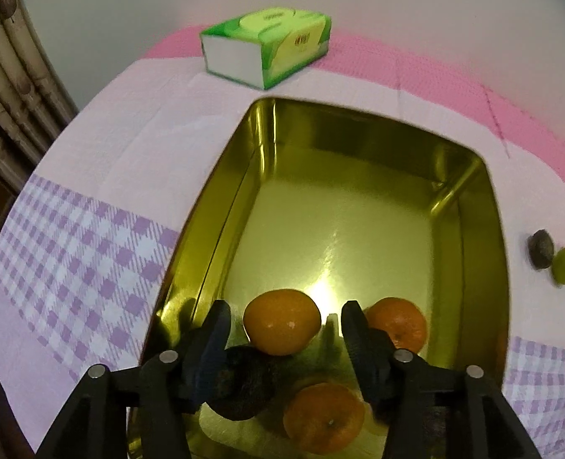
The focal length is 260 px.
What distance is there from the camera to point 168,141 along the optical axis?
21.0 cm

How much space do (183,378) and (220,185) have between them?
0.338 feet

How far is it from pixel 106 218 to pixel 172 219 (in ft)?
0.212

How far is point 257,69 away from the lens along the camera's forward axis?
0.223m

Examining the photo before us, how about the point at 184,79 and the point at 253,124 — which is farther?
the point at 184,79

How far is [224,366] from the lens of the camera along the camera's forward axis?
0.110 meters

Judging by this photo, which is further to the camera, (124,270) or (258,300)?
(124,270)

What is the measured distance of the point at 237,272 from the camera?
0.154 metres

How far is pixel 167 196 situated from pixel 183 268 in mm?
86

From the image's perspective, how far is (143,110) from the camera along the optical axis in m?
0.238

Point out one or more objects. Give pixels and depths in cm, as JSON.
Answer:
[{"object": "green tissue pack", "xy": [267, 46], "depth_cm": 19.9}, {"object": "toffee tin", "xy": [372, 207], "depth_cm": 17.4}]

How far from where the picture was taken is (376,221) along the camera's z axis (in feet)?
0.555

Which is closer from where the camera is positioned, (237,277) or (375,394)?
(375,394)

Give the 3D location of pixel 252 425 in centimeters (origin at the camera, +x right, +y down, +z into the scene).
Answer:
(-1.8, 11.0, 11.4)

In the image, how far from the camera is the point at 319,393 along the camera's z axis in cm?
10.2

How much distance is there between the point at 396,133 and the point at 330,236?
0.284 ft

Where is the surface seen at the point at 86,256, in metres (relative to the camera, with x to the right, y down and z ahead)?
(-0.156, 0.019, 0.160)

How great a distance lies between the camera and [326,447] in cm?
8.6
